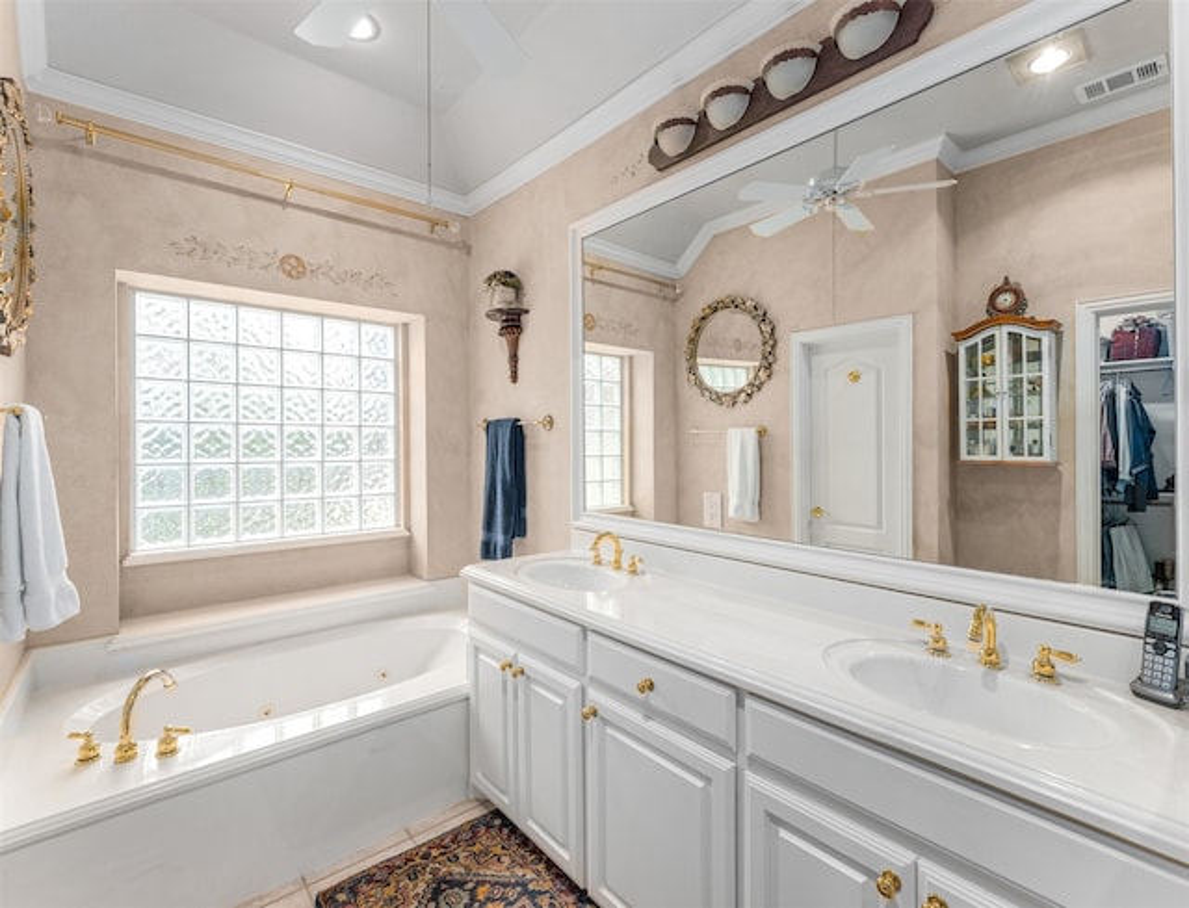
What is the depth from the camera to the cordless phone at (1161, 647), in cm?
104.2
